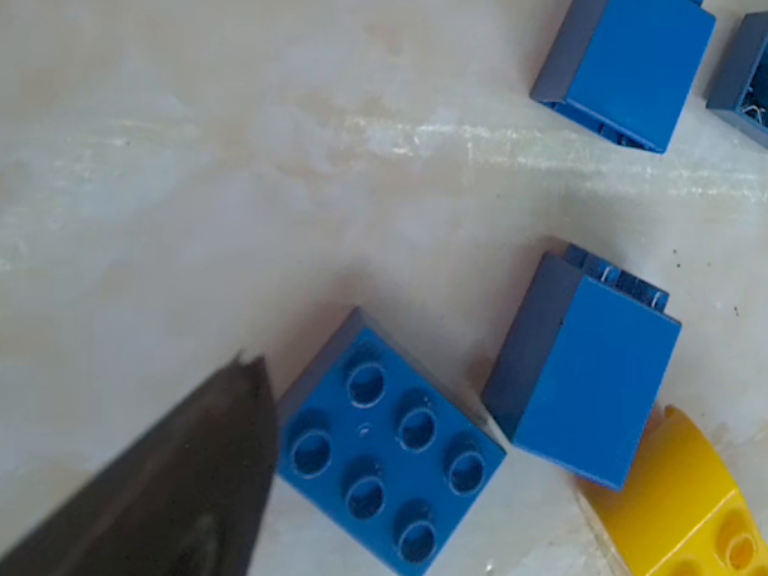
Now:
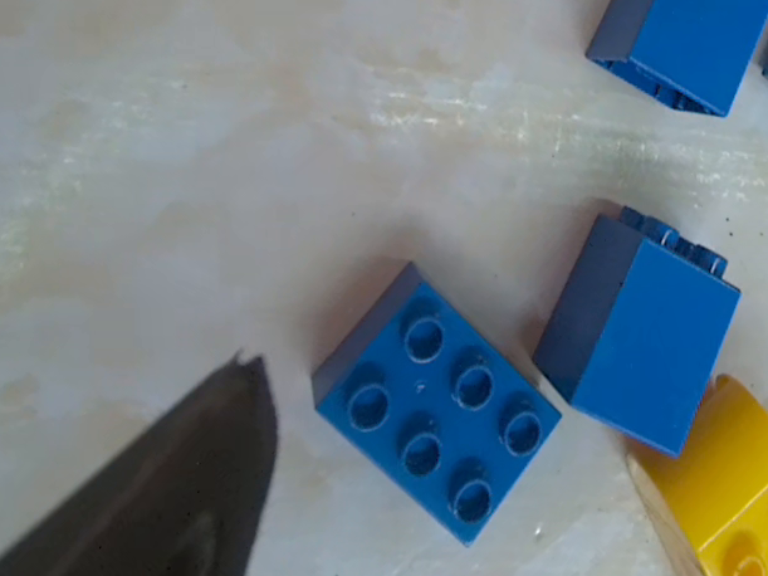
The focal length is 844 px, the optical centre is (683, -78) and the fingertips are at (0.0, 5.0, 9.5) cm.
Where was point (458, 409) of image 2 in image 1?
[401, 451]
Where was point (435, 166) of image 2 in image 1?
[380, 211]
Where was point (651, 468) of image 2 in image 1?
[596, 501]
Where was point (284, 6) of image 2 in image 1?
[226, 61]
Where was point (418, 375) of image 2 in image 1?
[361, 419]
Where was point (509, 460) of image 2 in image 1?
[454, 500]
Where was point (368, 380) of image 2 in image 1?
[311, 426]
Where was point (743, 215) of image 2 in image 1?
[690, 246]
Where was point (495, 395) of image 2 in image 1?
[439, 436]
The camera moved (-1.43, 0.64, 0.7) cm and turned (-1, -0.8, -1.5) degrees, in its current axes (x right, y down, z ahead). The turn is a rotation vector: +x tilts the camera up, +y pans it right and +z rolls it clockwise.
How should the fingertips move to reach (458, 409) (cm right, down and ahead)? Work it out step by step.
Same point in image 1: (401, 451)
Lens distortion: small
Without the rotation = (401, 451) rotated by (1, 0.8, 1.5) degrees = (404, 421)
Parallax in x = 404 − 458 = -54 px
Pixels from centre = 404 − 683 = -279 px
Depth = (focal length × move right − pixels from centre × move ahead) ÷ parallax = (844 × (-1.43) − (-279) × 0.7) ÷ (-54) = (-1206.92 − (-195.3)) ÷ (-54) = -1011.62 ÷ (-54) = 18.7 cm
Right of the camera ≈ -4.9 cm
Down from the camera ≈ 10.1 cm
Offset = (right, down, depth) − fingertips = (-4.9, 10.1, 18.7) − (0.0, 5.0, 9.5) = (-4.9, 5.1, 9.2) cm
Between the fingers? no
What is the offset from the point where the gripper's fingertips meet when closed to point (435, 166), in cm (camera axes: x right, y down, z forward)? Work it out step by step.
Same point in image 1: (380, 211)
Lens distortion: small
Without the rotation = (380, 211) rotated by (1, 0.8, 1.5) degrees = (388, 185)
Parallax in x = 388 − 435 = -47 px
Pixels from centre = 388 − 683 = -295 px
Depth = (focal length × move right − pixels from centre × move ahead) ÷ parallax = (844 × (-1.43) − (-295) × 0.7) ÷ (-47) = (-1206.92 − (-206.5)) ÷ (-47) = -1000.42 ÷ (-47) = 21.3 cm
Right of the camera ≈ -6.2 cm
Down from the camera ≈ 5.8 cm
Offset = (right, down, depth) − fingertips = (-6.2, 5.8, 21.3) − (0.0, 5.0, 9.5) = (-6.2, 0.8, 11.8) cm
Between the fingers? no
